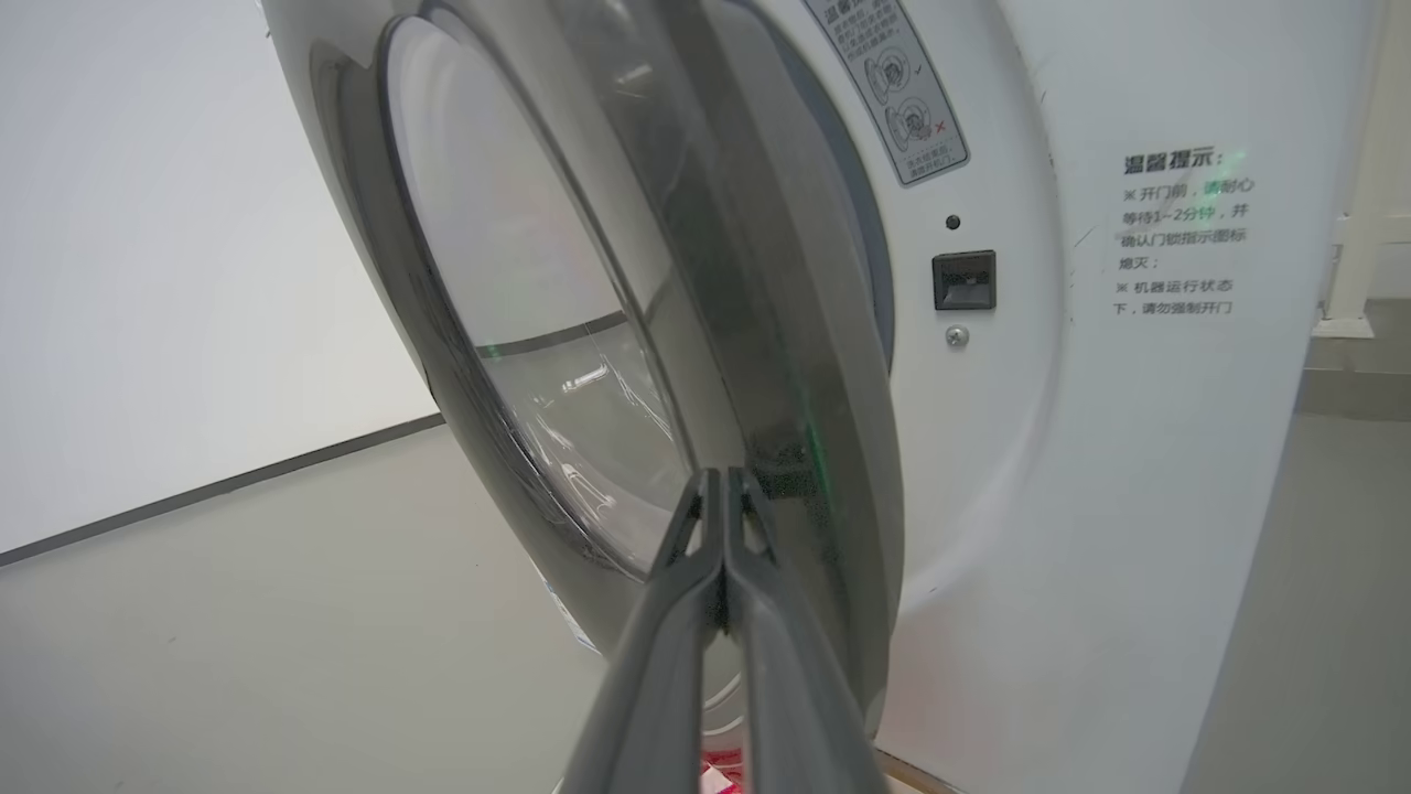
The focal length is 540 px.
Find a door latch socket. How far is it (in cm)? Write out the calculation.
Position in the image: (966, 279)
Endpoints: (963, 253), (966, 310)
Size in the image = √((966 − 963)² + (310 − 253)²) = 57 px
Physical size ≈ 2.1 cm
Depth = focal length × physical size ÷ size in the image = 540 × 2.1 ÷ 57 = 19.9 cm
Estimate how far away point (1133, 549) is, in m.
0.18
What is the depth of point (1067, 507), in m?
0.19
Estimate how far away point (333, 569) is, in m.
0.99
